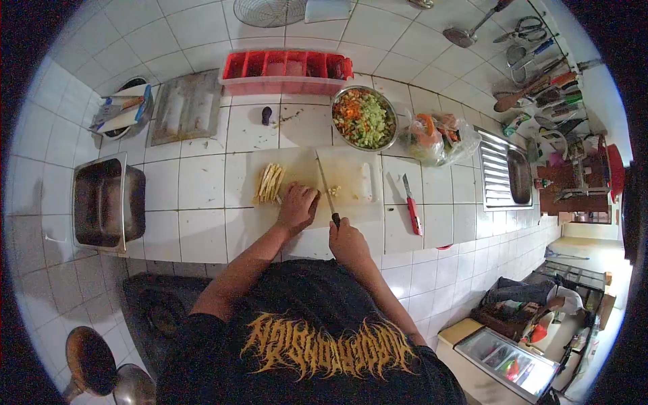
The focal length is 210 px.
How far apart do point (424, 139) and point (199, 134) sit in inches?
26.22

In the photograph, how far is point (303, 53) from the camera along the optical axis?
46.0cm

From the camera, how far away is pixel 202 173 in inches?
20.31

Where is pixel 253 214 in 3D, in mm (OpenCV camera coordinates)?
(-183, 4, 533)

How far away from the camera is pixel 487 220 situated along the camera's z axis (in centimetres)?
72.7

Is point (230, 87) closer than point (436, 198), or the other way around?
point (230, 87)

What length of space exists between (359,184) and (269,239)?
0.980ft

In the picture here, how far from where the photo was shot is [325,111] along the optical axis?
58.3cm

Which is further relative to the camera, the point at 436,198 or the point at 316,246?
the point at 436,198

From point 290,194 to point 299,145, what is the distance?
15.5 cm

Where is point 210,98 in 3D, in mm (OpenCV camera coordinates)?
(-338, -349, 493)

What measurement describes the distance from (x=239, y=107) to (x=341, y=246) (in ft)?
1.627

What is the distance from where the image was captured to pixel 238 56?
431 millimetres

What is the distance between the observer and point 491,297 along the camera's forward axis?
200.7 cm

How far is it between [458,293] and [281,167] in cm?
234.0

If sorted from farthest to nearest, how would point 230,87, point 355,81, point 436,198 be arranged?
point 436,198 > point 355,81 > point 230,87

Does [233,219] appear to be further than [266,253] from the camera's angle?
Yes

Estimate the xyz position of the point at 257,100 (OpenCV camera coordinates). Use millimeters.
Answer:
(-196, -340, 539)

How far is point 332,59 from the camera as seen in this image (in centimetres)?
47.7

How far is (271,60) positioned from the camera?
45.5cm

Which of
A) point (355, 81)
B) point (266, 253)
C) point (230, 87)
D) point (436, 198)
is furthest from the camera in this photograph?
point (436, 198)

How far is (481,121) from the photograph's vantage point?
2.365 ft

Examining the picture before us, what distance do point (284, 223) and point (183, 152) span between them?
1.252 ft
